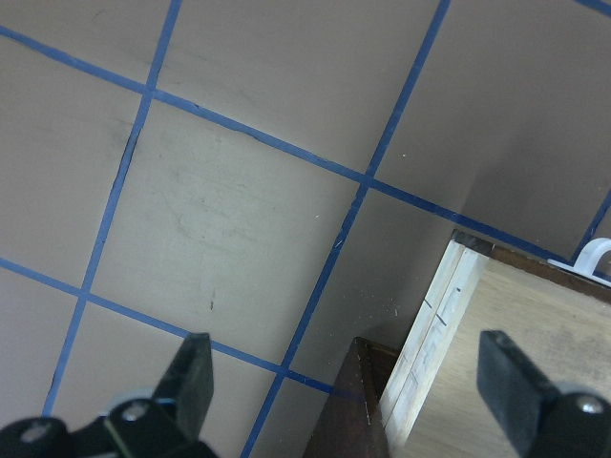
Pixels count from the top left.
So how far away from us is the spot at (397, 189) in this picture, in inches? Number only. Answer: 18.3
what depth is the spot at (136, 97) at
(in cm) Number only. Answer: 45.3
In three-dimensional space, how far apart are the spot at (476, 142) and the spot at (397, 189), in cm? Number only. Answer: 9.2
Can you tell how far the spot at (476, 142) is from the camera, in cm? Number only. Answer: 45.4
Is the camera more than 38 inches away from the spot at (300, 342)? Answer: Nope
